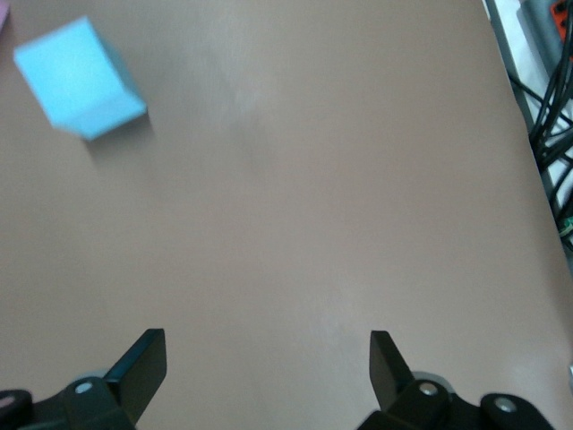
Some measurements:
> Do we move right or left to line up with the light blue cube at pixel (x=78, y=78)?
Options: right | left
left
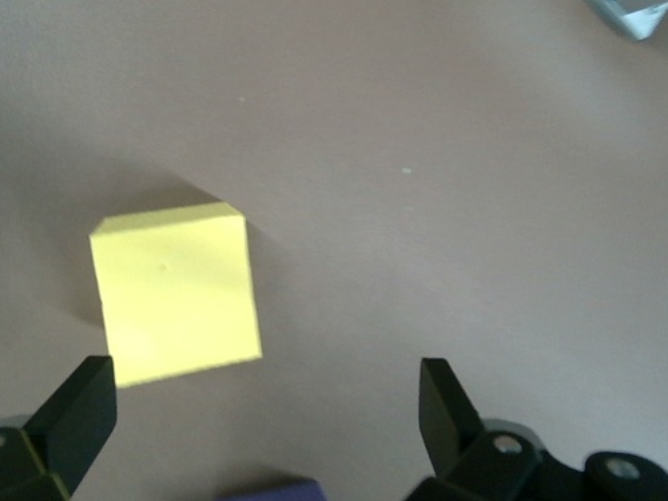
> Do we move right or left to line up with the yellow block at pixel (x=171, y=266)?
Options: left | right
left
